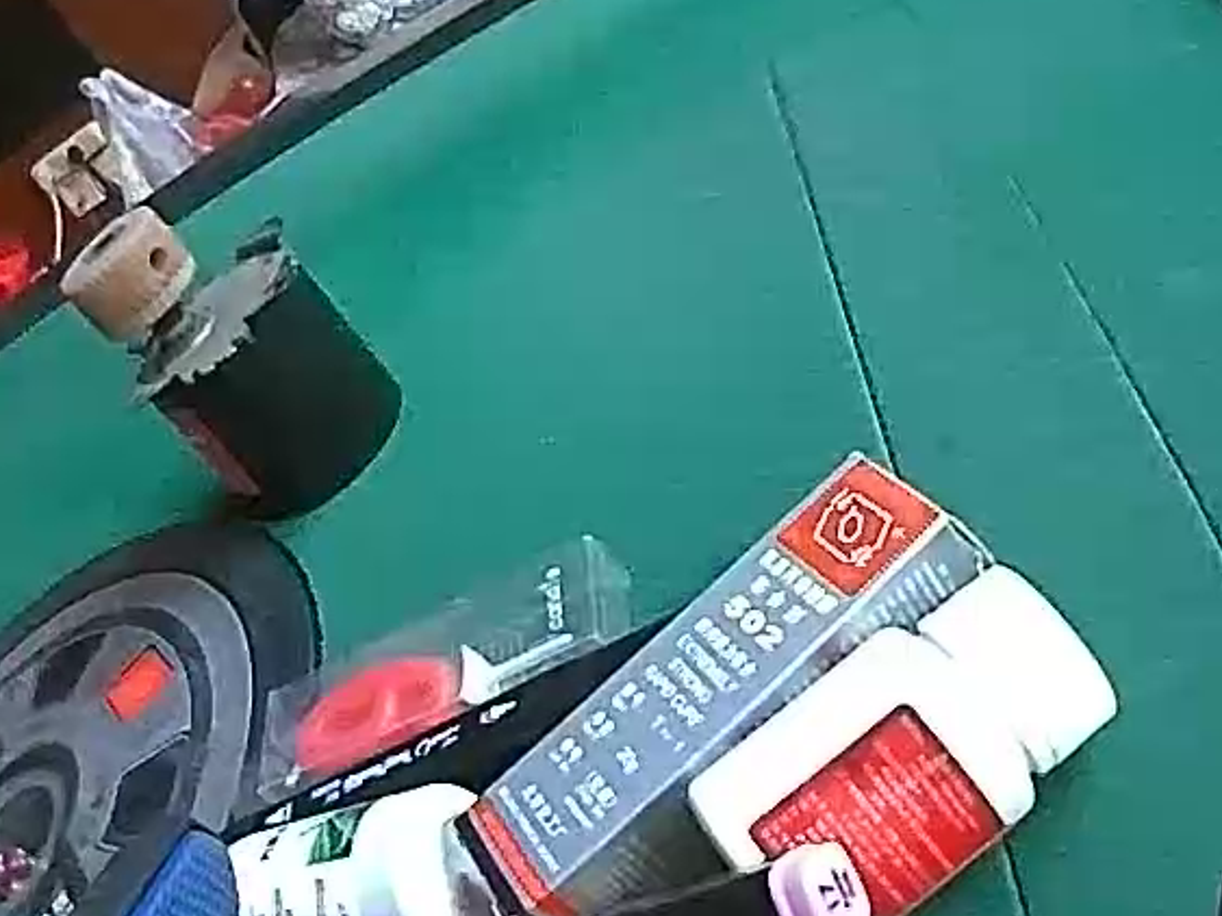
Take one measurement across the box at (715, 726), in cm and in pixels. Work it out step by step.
Actual size ≈ 8.9 cm
Endpoints: (517, 909), (948, 514)
Apparent size = √((948 − 517)² + (909 − 514)²) = 585 px
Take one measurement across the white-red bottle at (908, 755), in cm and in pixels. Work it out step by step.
Actual size ≈ 3.2 cm
Endpoints: (838, 667), (983, 849)
Apparent size = √((983 − 838)² + (849 − 667)²) = 233 px
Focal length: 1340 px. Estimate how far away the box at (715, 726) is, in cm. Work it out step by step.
Depth = focal length × actual size ÷ apparent size = 1340 × 8.9 ÷ 585 = 20.4 cm
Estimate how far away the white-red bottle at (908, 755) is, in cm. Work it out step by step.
Depth = focal length × actual size ÷ apparent size = 1340 × 3.2 ÷ 233 = 18.4 cm
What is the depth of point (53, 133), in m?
2.191
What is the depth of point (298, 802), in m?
0.252
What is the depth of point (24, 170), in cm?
222.0
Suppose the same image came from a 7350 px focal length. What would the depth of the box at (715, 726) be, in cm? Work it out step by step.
Depth = focal length × actual size ÷ apparent size = 7350 × 8.9 ÷ 585 = 111.8 cm
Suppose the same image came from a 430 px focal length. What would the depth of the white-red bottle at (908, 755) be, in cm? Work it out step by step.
Depth = focal length × actual size ÷ apparent size = 430 × 3.2 ÷ 233 = 5.9 cm
